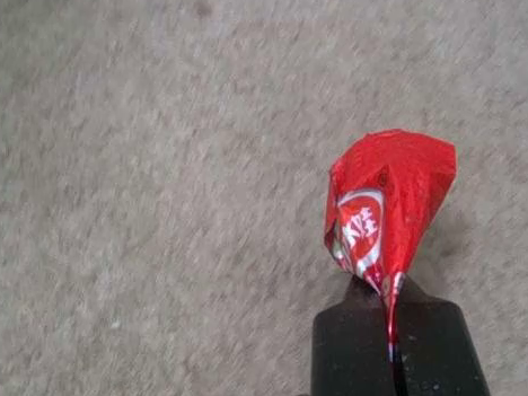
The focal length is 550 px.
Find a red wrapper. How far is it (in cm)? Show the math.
Pixel: (384, 204)
Opposite edges: (326, 205), (420, 241)
Size in pixels = √((420 − 326)² + (241 − 205)²) = 101 px
Real size ≈ 2.4 cm
Depth = focal length × real size ÷ size in pixels = 550 × 2.4 ÷ 101 = 13.1 cm
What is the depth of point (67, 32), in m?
0.179
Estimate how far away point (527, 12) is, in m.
0.184
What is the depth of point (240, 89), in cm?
16.9
